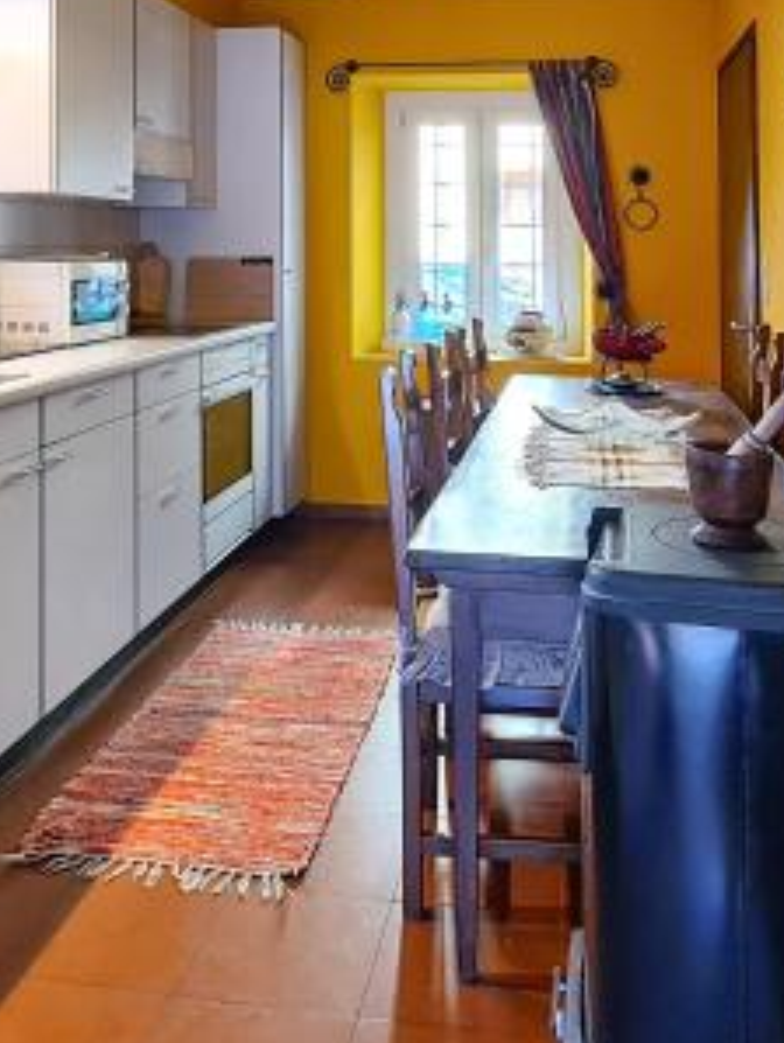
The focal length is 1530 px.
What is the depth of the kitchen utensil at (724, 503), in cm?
169.9
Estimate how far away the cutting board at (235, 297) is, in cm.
631.2
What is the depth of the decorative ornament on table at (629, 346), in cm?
449.6
